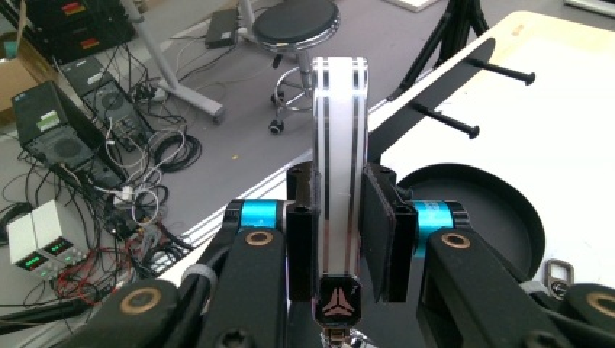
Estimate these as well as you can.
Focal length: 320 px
**When you look at this photo, can you tell me which of the two, the stool at (295, 21) or the spot at (125, 309), is positioned farther away from the camera that took it? Format: JSON**
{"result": "stool at (295, 21)"}

**camera to the spot at (274, 273) distance pls
In mm, please. Format: JSON**
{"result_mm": 60}

**depth of the spot at (119, 65)
In mm, please. Format: JSON**
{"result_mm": 2043}

**The spot at (354, 68) vs the spot at (52, 213), which is nearer the lens? Format: JSON**
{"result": "spot at (354, 68)"}

**I need to know: is the spot at (544, 154) over 170 mm from the camera? Format: JSON**
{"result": true}

**What depth does the camera see the spot at (575, 79) at? In mm, please. Format: JSON**
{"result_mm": 468}

